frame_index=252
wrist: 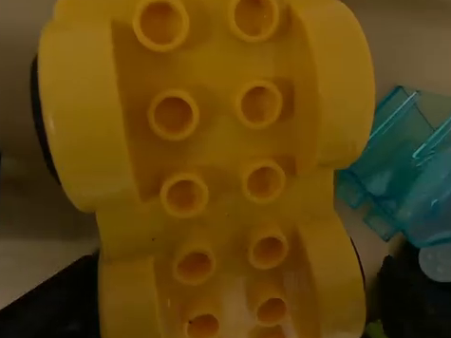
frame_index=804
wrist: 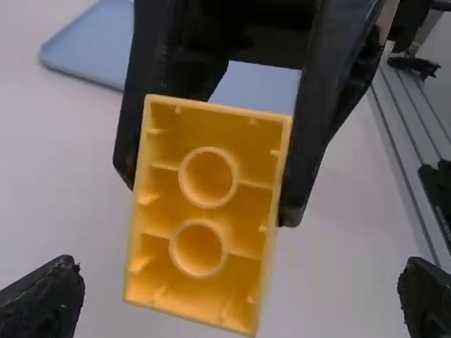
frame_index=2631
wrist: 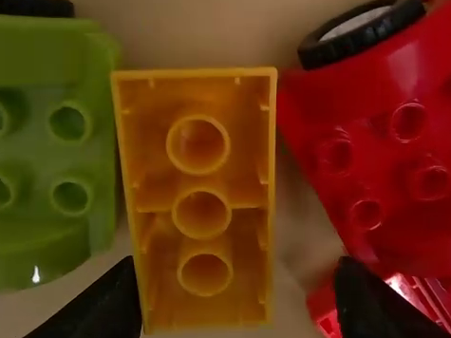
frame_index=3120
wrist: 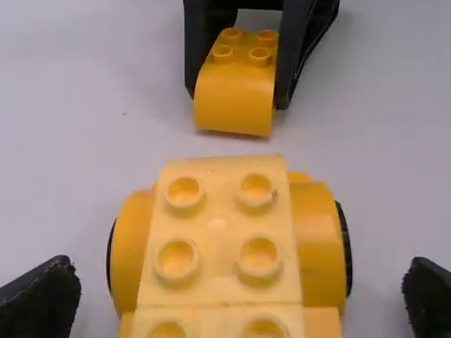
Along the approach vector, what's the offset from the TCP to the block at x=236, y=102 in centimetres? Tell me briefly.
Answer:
The block at x=236, y=102: 7.0 cm.
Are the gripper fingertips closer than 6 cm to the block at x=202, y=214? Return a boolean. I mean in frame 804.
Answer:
true
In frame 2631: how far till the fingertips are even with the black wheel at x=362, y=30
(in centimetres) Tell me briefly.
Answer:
Approx. 0.6 cm.
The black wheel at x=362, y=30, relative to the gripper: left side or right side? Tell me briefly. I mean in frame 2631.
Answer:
Going by the photo, right.
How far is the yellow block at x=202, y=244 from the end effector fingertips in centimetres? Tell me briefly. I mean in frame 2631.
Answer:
1.5 cm, roughly.
